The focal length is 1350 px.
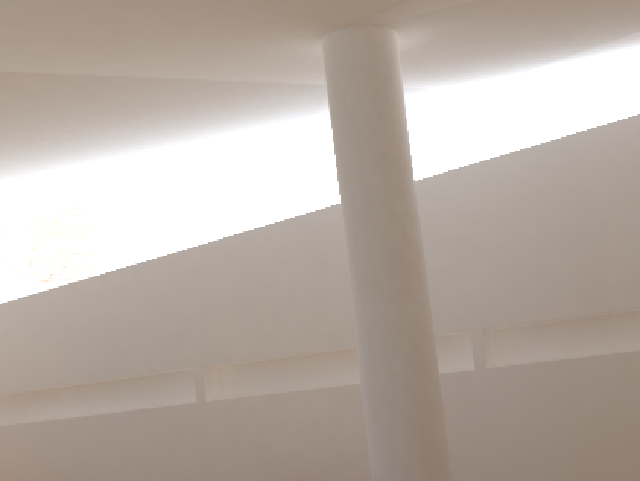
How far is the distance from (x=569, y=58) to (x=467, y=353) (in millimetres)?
2117

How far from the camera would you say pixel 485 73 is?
344 inches

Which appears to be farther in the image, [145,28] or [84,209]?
[84,209]

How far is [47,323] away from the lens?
10.7m

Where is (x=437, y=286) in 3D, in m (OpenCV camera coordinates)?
(0.78, 0.31, 9.18)

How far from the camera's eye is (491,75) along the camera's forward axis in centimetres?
880

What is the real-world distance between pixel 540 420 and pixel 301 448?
175 centimetres

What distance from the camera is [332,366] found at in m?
9.75

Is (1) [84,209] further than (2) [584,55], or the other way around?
(1) [84,209]

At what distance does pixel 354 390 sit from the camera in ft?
30.9

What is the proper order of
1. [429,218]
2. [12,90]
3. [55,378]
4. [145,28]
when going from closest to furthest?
[145,28]
[12,90]
[429,218]
[55,378]

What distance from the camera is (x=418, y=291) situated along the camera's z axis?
7.33 meters

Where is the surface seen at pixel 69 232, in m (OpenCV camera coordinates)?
(-2.03, -0.07, 10.83)

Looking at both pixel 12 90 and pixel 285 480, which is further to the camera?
pixel 285 480

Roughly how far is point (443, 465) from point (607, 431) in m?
1.78

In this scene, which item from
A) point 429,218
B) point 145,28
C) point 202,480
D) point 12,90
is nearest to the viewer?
point 145,28

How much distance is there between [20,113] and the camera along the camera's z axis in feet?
29.1

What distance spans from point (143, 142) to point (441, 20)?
3.03 metres

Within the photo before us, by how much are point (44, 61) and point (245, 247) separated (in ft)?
8.38

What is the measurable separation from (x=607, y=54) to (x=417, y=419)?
285 centimetres

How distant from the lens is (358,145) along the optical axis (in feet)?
24.3

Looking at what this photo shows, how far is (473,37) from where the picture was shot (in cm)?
789

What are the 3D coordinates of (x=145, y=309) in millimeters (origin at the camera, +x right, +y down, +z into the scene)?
(-1339, 529, 10275)
